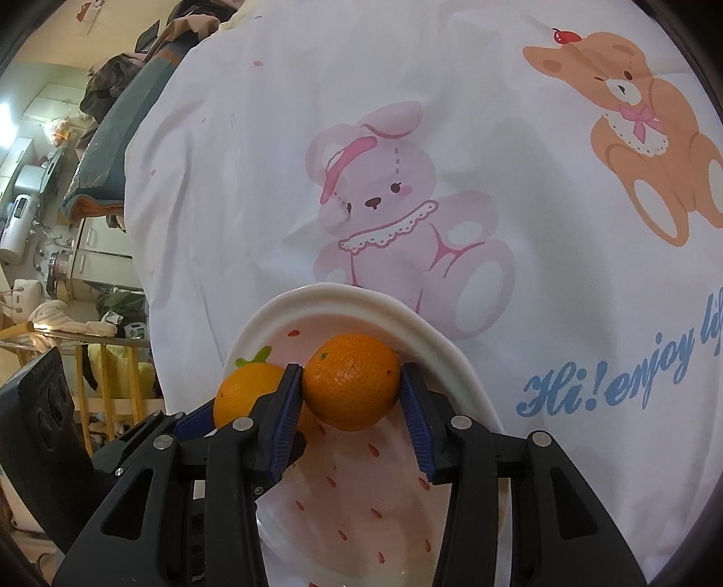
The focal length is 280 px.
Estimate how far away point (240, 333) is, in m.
0.175
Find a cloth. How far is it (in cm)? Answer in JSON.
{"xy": [558, 245], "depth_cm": 8.3}
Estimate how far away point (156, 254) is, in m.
0.292
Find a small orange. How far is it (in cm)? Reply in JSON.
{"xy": [350, 382], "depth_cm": 10.0}
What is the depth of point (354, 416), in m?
0.100
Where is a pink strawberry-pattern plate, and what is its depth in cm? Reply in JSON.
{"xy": [352, 516], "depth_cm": 13.7}
